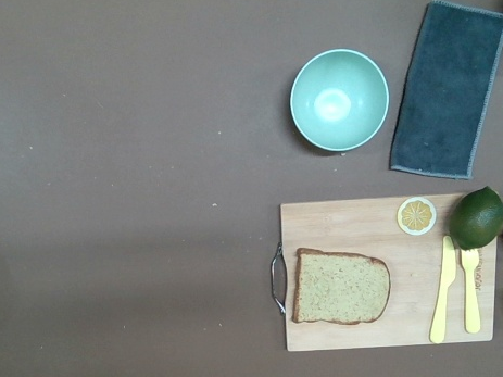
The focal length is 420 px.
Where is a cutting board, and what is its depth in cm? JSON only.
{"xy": [342, 226], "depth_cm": 63.9}
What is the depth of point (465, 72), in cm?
60.4
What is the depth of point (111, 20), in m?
0.605
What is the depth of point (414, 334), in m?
0.664
